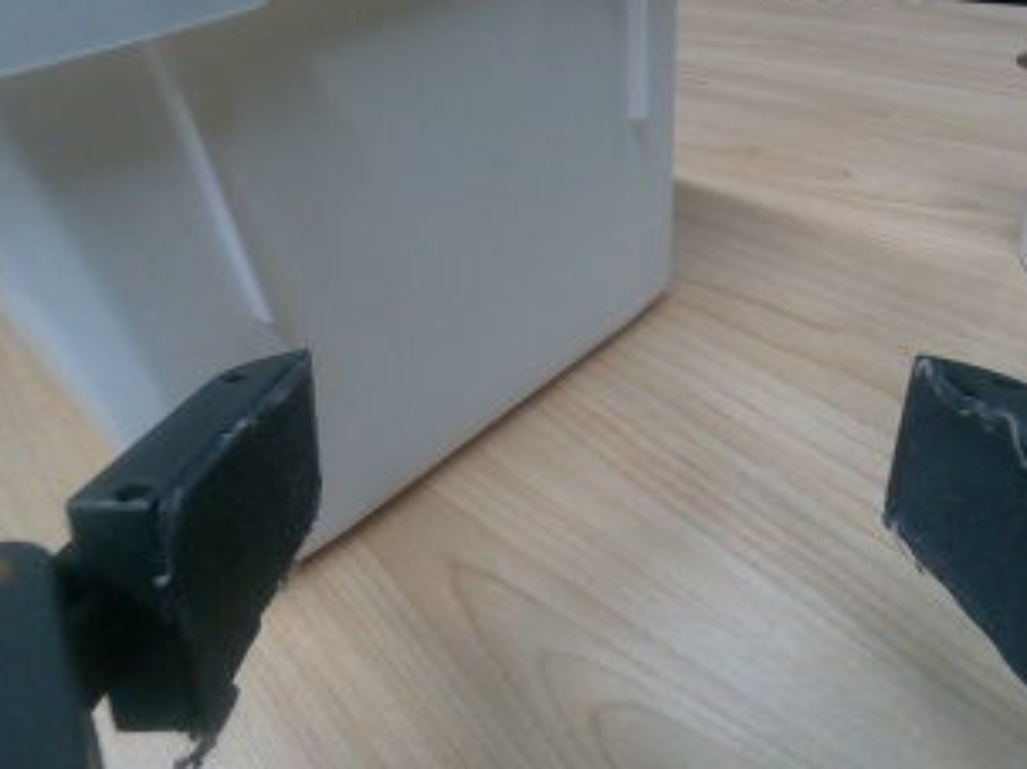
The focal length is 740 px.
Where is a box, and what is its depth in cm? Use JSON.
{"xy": [350, 174], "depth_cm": 13.4}
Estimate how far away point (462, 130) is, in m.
0.149
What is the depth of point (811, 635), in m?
0.144
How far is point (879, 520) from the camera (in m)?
0.163
